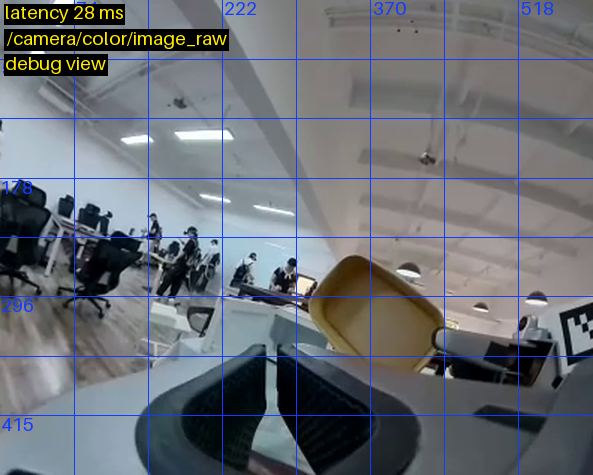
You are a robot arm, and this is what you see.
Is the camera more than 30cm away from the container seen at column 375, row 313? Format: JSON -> {"value": false}
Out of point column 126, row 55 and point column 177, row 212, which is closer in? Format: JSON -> {"value": "point column 126, row 55"}
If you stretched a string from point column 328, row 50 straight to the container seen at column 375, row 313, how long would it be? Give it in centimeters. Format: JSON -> {"value_cm": 249}
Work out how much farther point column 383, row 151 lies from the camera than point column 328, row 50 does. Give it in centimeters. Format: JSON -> {"value_cm": 211}
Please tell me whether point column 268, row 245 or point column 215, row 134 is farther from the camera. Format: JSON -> {"value": "point column 268, row 245"}
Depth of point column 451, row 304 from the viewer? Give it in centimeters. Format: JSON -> {"value_cm": 607}
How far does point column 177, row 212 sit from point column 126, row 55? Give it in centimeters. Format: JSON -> {"value_cm": 440}
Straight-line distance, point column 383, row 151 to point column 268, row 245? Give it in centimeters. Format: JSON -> {"value_cm": 393}
